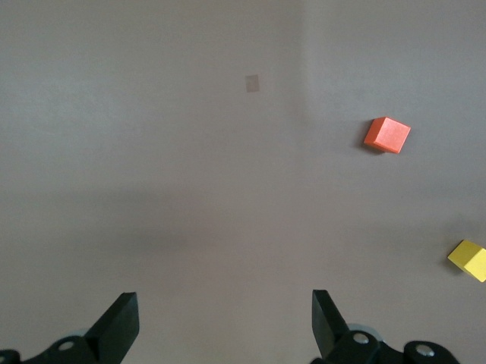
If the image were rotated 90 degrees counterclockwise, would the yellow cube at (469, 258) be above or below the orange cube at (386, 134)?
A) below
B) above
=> B
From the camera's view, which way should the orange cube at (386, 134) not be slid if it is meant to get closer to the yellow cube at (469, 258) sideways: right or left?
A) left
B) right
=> A
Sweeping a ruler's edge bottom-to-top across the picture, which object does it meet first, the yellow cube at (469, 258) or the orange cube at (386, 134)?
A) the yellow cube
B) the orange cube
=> A
